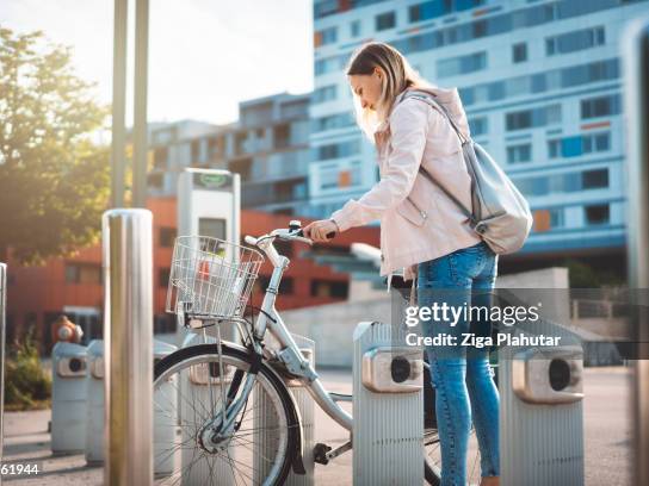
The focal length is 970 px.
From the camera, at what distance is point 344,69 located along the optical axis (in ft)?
13.2

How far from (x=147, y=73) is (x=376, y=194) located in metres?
4.71

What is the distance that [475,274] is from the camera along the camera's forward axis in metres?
3.83

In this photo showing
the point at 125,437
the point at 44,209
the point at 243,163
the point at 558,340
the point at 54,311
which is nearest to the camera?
the point at 125,437

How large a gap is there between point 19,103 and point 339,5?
4685 cm

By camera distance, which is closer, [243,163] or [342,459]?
[342,459]

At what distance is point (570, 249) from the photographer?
170 feet

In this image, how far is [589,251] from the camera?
52045mm

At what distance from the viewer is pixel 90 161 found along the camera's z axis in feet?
62.0

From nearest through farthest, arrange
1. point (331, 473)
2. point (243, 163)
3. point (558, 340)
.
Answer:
point (558, 340) → point (331, 473) → point (243, 163)

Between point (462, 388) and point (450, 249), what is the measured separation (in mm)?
540

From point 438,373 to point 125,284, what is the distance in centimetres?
177

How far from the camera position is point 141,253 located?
7.75ft

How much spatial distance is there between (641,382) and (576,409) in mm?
2365

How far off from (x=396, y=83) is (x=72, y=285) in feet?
149

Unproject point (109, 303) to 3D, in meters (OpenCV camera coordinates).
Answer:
(-0.52, 0.15, 2.37)

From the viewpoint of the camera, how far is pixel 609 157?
50.1 m

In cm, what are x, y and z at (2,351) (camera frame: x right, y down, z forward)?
(-135, 46, 409)

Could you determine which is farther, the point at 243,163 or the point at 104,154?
the point at 243,163

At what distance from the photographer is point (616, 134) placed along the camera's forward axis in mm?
49357

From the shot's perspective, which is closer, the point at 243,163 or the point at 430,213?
the point at 430,213

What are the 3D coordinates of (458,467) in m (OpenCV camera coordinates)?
(0.52, 0.86, 3.74)

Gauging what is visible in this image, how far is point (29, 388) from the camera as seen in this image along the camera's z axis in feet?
38.0
